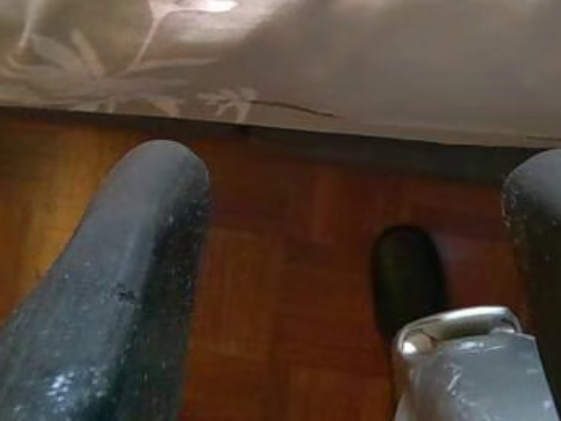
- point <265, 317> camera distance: 71.3 cm
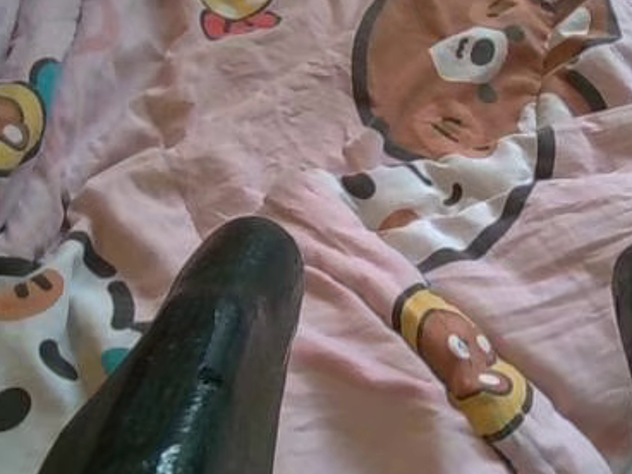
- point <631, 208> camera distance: 34.9 cm
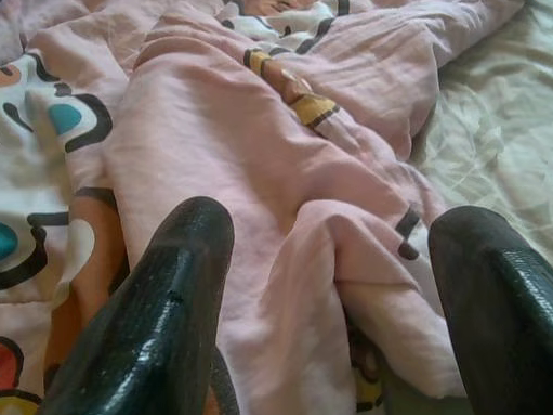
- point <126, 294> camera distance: 6.6 cm
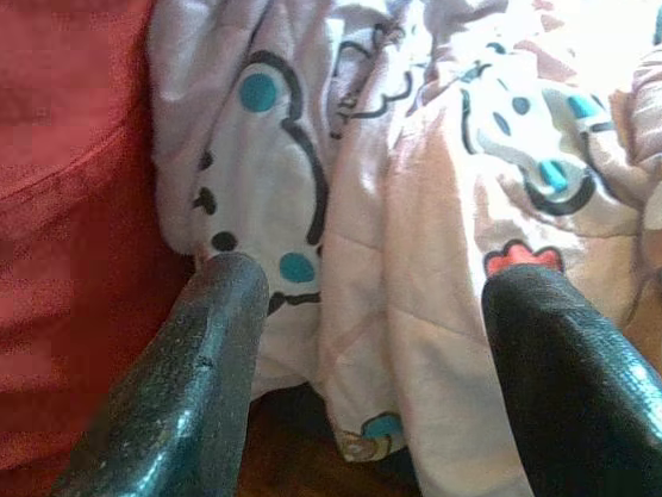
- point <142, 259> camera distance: 40.8 cm
